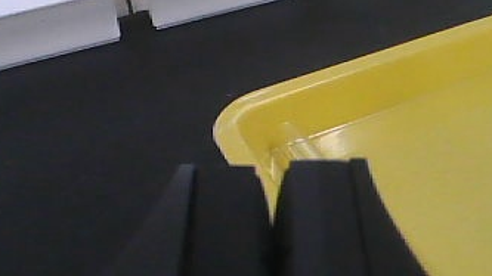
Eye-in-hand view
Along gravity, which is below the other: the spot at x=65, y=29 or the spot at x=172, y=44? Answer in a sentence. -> The spot at x=172, y=44 is lower.
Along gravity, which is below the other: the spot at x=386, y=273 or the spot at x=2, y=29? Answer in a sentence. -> The spot at x=2, y=29 is lower.
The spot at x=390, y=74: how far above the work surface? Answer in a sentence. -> Its height is 2.5 cm.
